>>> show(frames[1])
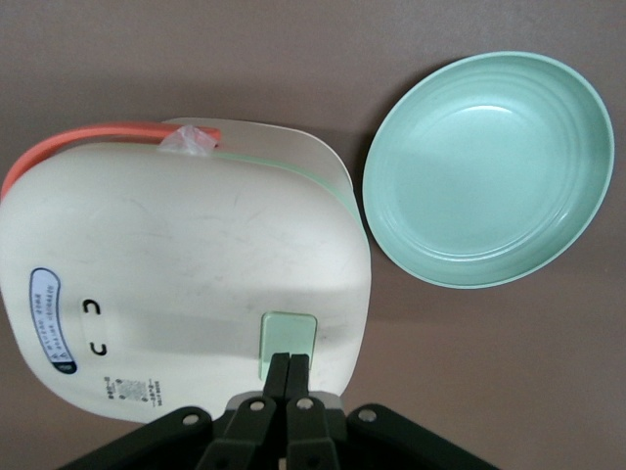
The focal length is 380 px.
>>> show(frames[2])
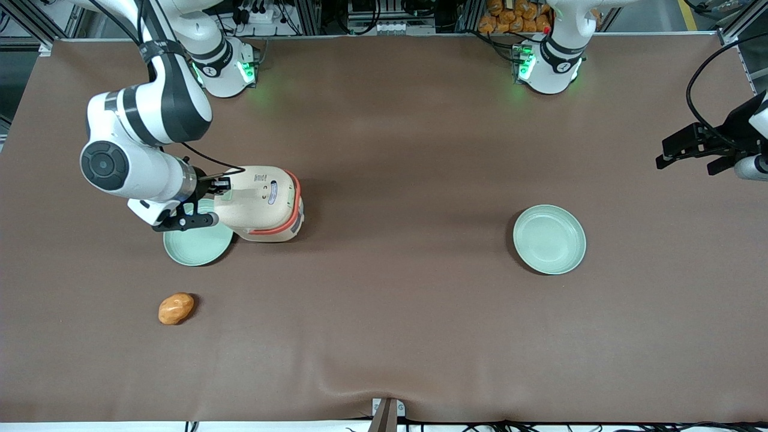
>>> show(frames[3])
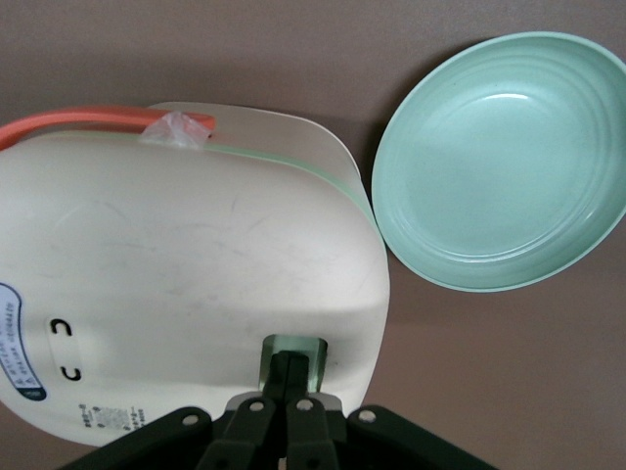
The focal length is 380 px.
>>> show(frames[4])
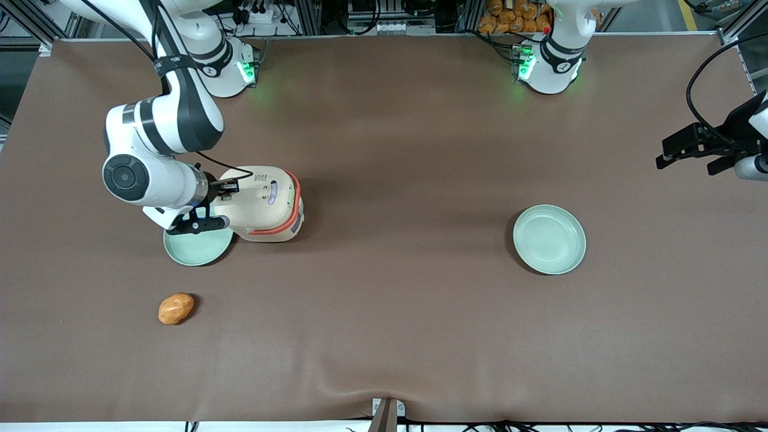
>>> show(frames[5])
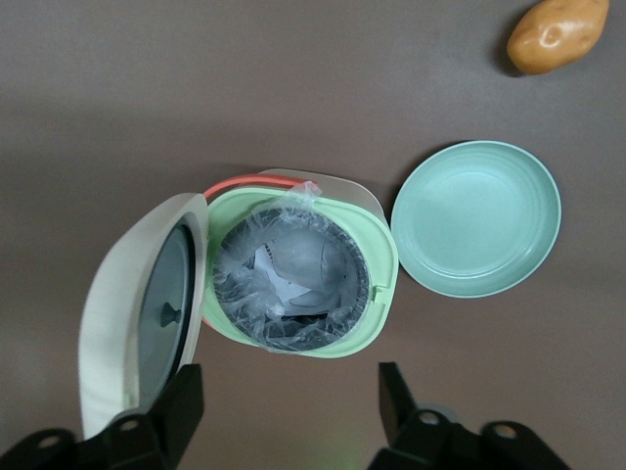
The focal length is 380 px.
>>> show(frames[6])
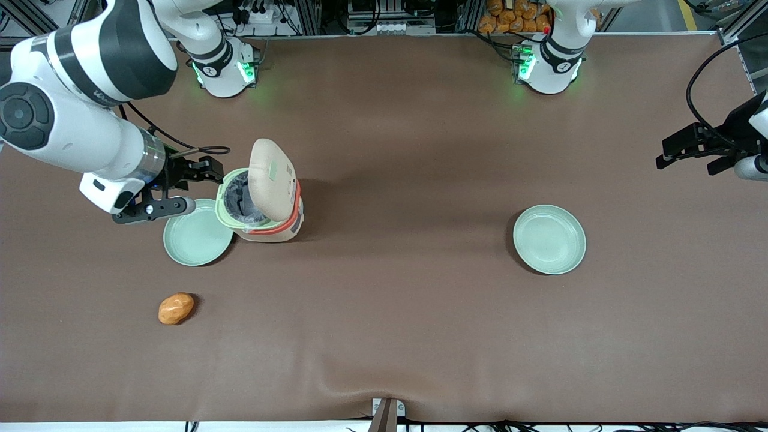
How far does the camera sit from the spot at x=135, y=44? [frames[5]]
approximately 17.8 inches
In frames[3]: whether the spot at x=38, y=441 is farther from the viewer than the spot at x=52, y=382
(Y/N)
Y
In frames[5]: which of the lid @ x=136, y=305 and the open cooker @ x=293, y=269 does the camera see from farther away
the open cooker
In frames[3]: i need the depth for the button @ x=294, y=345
approximately 5.8 inches
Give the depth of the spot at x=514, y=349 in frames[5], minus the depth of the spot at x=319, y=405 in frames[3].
16.8 inches
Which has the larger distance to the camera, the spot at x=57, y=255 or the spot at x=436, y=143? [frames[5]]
the spot at x=57, y=255
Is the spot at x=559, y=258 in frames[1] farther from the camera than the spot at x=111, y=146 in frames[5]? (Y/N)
N
